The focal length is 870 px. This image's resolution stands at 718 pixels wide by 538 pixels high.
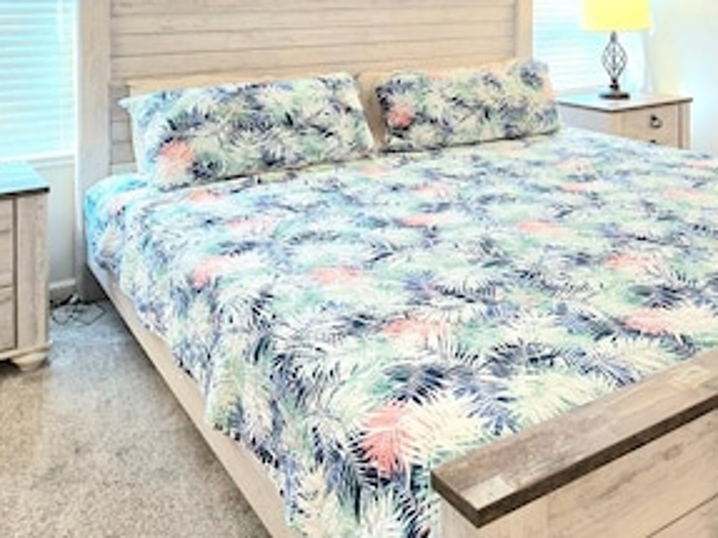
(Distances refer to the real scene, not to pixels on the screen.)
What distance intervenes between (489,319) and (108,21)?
2334 mm

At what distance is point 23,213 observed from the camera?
295 centimetres

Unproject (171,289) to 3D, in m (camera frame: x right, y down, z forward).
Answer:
(-0.49, 0.05, 2.34)

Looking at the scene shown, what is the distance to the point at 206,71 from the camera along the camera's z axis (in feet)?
11.8

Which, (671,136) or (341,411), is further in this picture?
(671,136)

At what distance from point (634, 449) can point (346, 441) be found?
44cm

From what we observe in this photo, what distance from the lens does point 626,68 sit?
517 centimetres

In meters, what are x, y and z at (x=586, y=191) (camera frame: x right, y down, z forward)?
(0.74, -0.25, 2.76)

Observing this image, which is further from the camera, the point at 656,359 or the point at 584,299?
the point at 584,299

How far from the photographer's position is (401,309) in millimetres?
1756

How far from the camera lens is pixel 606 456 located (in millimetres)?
1163

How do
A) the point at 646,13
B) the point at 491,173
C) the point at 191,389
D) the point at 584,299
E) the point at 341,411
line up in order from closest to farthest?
the point at 341,411 < the point at 584,299 < the point at 191,389 < the point at 491,173 < the point at 646,13

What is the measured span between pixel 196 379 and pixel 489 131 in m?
1.96

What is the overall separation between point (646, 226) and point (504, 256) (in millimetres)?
485

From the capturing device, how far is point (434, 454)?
1255 millimetres

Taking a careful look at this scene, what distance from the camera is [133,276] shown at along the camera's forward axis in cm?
273

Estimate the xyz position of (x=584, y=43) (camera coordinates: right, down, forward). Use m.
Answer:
(1.34, -1.34, 5.04)

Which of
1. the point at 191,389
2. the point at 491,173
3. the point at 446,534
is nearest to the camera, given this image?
the point at 446,534

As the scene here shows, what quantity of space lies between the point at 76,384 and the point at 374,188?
1.18 meters

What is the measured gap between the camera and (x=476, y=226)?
238cm

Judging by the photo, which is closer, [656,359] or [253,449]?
[656,359]

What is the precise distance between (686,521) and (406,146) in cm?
238

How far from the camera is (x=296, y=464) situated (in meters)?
1.57
